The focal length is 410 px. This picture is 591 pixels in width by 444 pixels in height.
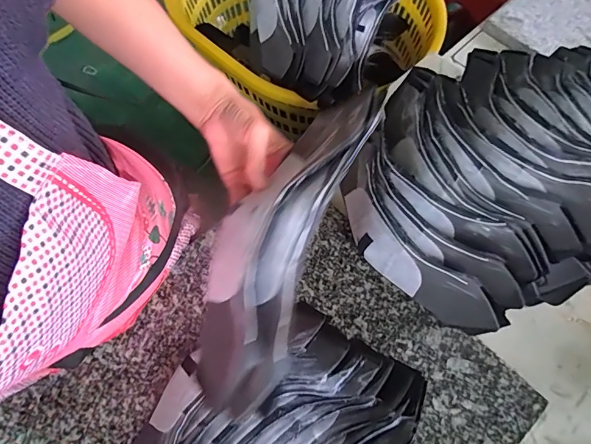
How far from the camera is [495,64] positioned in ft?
1.711

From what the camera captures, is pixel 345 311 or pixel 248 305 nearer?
pixel 248 305

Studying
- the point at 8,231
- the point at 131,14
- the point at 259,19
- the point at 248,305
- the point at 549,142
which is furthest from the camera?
the point at 259,19

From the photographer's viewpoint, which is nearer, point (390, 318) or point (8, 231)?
point (8, 231)

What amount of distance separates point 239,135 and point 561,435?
1.636 feet

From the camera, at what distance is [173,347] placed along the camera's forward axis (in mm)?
516

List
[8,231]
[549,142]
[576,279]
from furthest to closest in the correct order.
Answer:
1. [576,279]
2. [549,142]
3. [8,231]

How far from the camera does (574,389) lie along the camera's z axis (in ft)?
1.626

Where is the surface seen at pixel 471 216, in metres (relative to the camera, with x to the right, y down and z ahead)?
(0.193, -0.006, 0.451)

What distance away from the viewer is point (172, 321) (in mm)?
529

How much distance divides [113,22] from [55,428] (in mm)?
451

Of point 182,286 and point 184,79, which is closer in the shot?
point 184,79

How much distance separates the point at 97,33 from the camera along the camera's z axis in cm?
39.3

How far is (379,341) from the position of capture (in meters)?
0.513

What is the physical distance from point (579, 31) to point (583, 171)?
48.0cm

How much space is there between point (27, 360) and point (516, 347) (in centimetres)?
51.5

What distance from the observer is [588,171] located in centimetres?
42.2

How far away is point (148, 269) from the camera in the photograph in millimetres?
470

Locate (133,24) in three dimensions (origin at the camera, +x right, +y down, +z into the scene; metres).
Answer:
(-0.153, -0.186, 0.387)

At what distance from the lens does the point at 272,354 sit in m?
0.322

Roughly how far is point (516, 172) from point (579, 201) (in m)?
0.067

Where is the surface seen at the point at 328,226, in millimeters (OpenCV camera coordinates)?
(47, 6, 576)

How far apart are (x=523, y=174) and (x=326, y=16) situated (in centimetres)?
40.9
